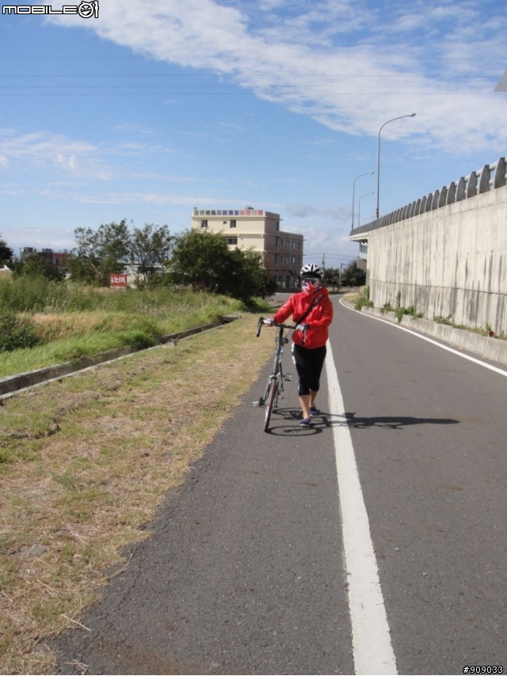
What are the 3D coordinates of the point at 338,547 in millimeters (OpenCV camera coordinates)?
(556, 1368, 4262)

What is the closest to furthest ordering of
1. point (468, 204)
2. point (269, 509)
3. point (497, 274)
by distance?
point (269, 509) < point (497, 274) < point (468, 204)

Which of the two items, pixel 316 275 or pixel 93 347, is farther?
pixel 93 347

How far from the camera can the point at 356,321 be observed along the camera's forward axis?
31.4m

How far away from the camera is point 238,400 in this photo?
9258mm

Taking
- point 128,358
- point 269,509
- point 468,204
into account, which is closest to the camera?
point 269,509

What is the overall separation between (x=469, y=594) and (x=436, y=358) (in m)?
11.9

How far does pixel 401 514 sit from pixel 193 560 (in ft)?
5.45

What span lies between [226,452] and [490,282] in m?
13.9

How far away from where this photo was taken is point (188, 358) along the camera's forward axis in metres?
13.9

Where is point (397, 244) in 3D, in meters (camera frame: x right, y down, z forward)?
(8.12, -5.30, 36.88)

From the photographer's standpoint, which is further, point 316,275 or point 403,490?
point 316,275

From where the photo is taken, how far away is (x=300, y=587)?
371cm

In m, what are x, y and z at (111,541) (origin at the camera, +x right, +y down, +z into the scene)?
(-0.93, 1.34, 4.29)

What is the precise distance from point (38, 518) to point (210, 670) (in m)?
2.18

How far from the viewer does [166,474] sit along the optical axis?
573 cm

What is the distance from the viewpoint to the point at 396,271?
36.6 m

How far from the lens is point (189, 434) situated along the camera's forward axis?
7.22 metres

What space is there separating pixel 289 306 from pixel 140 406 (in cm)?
252

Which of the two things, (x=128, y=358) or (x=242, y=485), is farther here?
(x=128, y=358)

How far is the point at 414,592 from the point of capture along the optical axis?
3.67 m

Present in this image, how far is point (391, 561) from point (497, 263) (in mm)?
15076

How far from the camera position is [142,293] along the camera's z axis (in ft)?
101
